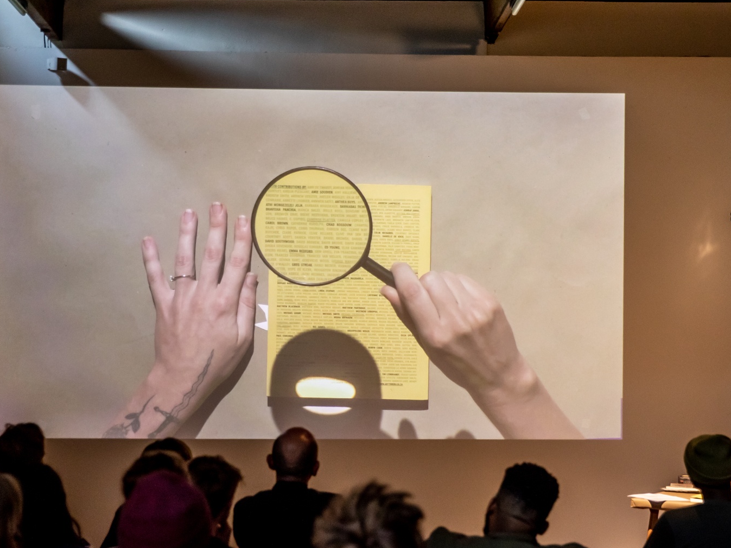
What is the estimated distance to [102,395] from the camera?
15.0 feet

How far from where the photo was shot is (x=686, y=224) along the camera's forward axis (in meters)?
4.95

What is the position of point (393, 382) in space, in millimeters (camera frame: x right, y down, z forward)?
(163, 625, 4611)

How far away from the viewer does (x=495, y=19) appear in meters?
4.71

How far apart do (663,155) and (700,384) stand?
1.42 m

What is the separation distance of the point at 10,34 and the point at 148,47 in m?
0.83

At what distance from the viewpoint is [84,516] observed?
4778 mm

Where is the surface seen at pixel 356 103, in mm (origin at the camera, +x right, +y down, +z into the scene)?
(-50, -992, 4721)

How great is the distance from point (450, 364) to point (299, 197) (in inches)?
50.8

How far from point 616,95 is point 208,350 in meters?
2.79

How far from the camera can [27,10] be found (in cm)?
445

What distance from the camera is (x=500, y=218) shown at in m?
4.69

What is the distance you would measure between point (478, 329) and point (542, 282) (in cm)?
47

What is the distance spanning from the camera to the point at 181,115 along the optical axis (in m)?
4.66

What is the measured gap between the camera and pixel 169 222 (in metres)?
4.62

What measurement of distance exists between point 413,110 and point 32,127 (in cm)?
218

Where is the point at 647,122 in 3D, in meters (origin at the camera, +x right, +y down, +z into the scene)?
(1.73, -0.93, 4.96)

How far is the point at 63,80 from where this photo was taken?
15.8ft
